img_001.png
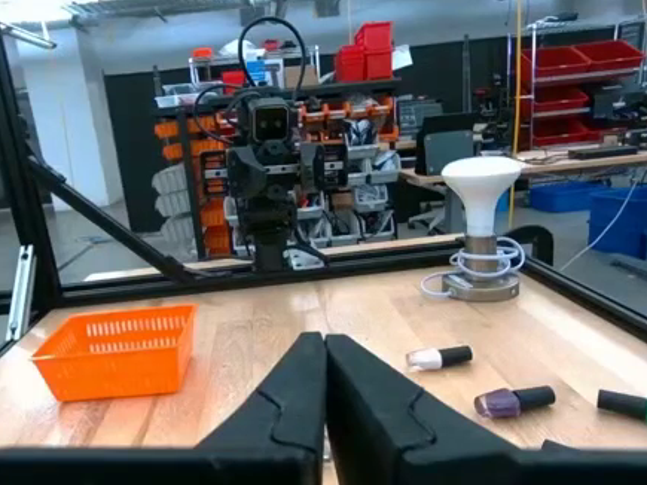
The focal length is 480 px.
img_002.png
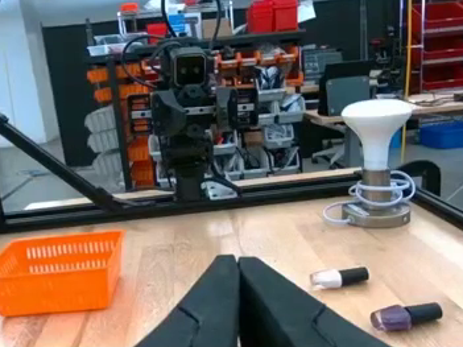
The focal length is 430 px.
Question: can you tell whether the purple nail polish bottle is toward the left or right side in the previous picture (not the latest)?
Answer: right

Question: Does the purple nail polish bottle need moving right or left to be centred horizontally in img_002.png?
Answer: left

